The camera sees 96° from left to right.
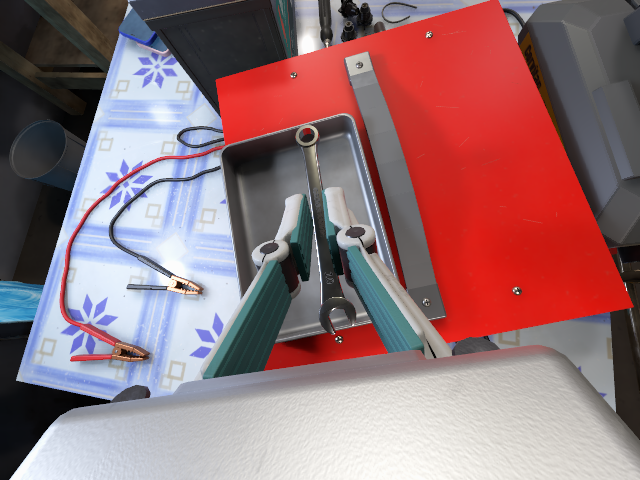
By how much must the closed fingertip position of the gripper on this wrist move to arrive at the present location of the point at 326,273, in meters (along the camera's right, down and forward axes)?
(0.005, 0.033, 0.009)

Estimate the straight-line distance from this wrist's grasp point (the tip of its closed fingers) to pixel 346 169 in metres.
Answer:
0.10

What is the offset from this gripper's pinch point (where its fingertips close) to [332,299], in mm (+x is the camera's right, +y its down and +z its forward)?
(9, 48, 5)

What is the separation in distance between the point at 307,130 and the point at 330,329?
0.443 feet

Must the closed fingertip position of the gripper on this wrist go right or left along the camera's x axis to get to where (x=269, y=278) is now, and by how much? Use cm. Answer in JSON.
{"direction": "left", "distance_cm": 1.9}

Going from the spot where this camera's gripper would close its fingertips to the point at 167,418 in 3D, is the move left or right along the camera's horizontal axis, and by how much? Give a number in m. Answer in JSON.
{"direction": "left", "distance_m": 0.026}

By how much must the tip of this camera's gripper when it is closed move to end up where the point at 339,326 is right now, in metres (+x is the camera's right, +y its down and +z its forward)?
(0.015, 0.074, 0.036)

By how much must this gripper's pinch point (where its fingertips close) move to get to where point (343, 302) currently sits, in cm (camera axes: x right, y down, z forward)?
(1.6, 5.0, 0.4)

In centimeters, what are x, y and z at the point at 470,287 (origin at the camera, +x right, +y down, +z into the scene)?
(11.8, 3.7, 22.7)

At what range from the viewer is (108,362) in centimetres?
40.6

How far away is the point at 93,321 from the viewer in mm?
422

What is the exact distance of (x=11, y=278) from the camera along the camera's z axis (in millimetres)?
1290

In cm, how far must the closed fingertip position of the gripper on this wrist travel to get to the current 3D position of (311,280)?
8.4

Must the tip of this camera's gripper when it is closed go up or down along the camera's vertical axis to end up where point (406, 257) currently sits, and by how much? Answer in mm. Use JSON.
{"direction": "down", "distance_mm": 25}

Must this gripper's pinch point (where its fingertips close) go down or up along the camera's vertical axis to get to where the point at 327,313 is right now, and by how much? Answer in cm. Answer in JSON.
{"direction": "down", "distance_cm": 5.6}

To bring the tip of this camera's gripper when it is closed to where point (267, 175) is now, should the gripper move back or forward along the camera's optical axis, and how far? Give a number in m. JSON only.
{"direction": "forward", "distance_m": 0.095}

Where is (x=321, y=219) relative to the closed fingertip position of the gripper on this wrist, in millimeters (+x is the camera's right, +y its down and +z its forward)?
(2, -2, 16)

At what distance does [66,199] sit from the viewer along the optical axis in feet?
4.40
